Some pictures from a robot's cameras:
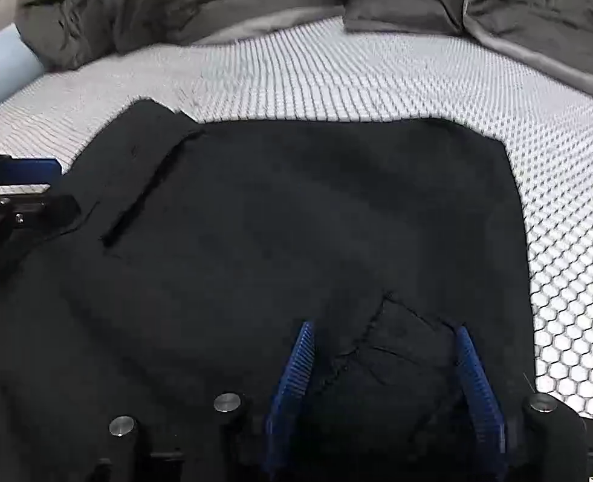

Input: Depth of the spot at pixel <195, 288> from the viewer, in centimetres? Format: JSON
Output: {"result_cm": 15.0}
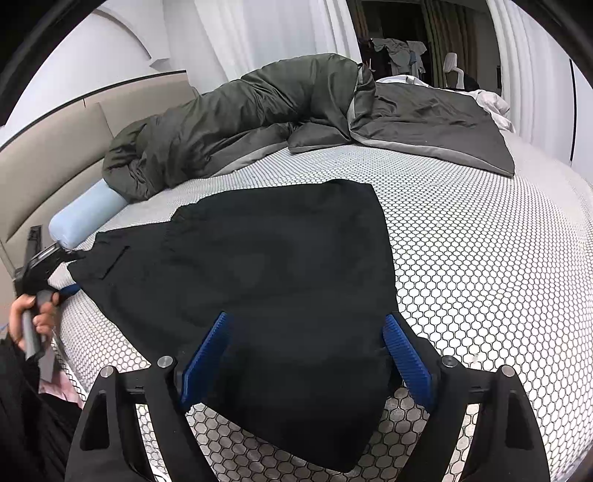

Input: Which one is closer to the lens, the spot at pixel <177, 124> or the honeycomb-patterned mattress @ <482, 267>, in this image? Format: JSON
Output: {"result": "honeycomb-patterned mattress @ <482, 267>"}
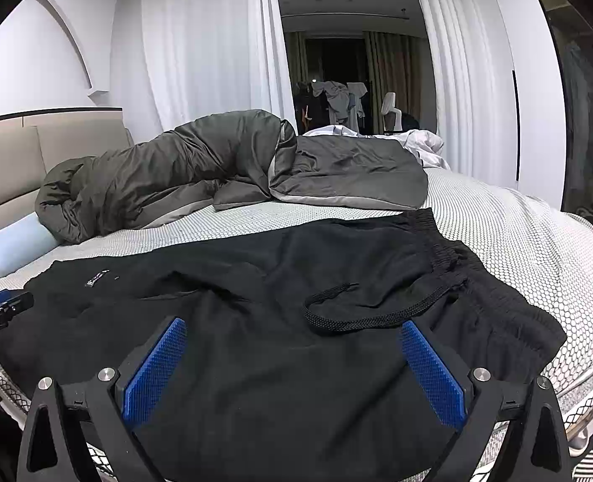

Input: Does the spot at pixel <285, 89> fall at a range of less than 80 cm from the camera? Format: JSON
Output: {"result": false}
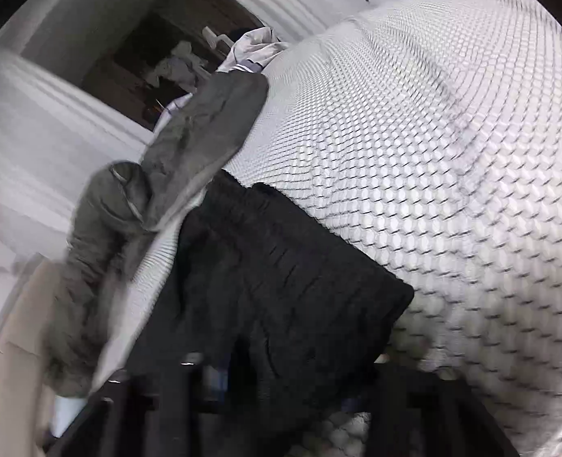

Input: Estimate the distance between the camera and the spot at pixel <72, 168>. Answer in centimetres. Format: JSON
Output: {"result_cm": 164.4}
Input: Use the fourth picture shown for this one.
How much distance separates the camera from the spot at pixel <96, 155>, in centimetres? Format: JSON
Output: {"result_cm": 168.2}
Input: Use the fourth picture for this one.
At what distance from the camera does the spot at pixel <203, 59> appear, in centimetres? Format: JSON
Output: {"result_cm": 332.5}
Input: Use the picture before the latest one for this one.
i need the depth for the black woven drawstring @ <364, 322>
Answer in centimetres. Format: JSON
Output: {"result_cm": 23.9}
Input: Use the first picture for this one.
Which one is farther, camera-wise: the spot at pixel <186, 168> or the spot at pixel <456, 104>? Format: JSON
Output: {"result": "spot at pixel <456, 104>"}
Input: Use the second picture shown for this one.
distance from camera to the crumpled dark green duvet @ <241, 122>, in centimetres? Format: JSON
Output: {"result_cm": 65.9}
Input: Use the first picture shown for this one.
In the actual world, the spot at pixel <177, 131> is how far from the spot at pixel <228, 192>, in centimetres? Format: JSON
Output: {"result_cm": 6.9}
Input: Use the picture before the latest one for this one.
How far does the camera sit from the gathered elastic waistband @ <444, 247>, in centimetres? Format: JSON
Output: {"result_cm": 35.3}
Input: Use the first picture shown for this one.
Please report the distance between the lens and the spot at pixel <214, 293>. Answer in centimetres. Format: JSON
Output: {"result_cm": 14.7}
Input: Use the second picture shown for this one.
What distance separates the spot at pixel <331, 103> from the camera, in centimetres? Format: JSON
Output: {"result_cm": 62.9}
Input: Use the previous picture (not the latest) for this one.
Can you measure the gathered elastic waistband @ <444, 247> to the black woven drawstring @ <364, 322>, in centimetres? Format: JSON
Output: {"result_cm": 21.0}
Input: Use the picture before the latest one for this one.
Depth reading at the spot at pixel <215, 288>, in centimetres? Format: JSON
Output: {"result_cm": 29.7}
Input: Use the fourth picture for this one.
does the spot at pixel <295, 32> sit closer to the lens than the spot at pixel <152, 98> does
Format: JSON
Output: {"result": true}
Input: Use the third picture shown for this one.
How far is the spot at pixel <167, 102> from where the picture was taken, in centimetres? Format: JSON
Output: {"result_cm": 195.1}
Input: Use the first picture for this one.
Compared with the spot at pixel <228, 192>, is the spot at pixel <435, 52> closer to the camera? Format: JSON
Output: {"result": false}
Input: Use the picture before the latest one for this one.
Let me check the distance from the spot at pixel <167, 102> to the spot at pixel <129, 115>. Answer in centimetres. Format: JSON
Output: {"result_cm": 48.9}
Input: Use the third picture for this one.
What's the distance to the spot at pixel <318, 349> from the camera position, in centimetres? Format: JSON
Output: {"result_cm": 21.4}
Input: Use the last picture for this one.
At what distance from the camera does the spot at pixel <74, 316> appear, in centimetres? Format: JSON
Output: {"result_cm": 66.6}
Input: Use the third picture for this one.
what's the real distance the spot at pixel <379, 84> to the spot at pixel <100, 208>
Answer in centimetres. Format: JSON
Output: {"result_cm": 462.2}
